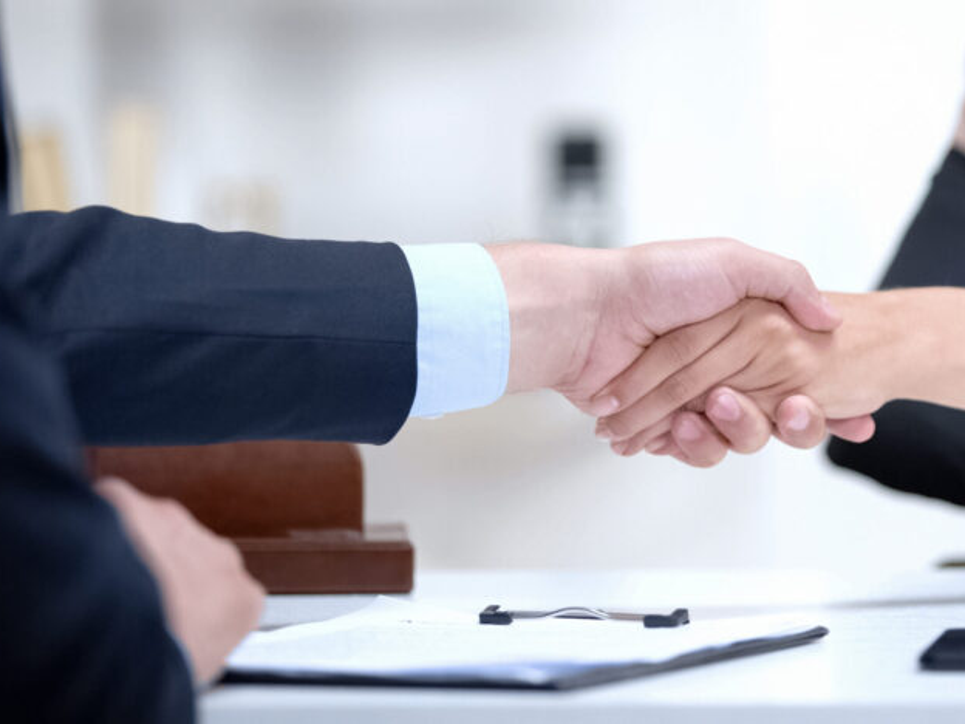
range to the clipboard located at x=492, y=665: 106.5 cm.
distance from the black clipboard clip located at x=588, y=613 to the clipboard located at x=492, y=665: 22.7 cm.
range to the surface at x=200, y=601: 103.0 cm.
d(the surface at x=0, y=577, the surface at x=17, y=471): 4.3 cm.
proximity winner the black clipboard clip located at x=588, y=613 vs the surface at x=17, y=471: The surface at x=17, y=471.
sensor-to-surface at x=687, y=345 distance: 165.1 cm.
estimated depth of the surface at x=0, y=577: 87.6 cm.
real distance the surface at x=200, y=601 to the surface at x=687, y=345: 67.1 cm.
